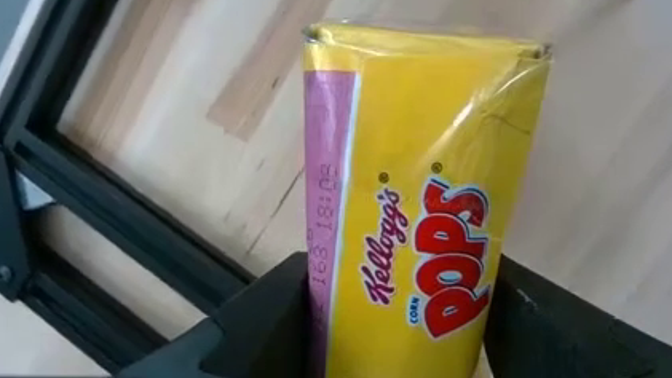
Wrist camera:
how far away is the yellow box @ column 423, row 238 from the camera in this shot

About 8.1 cm.

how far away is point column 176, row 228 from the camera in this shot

About 24.9 cm.

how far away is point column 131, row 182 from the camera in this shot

About 25.8 cm.

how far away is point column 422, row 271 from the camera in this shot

About 8.2 cm.

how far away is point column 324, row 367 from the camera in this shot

About 9.0 cm.

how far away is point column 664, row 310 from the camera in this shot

About 19.9 cm.

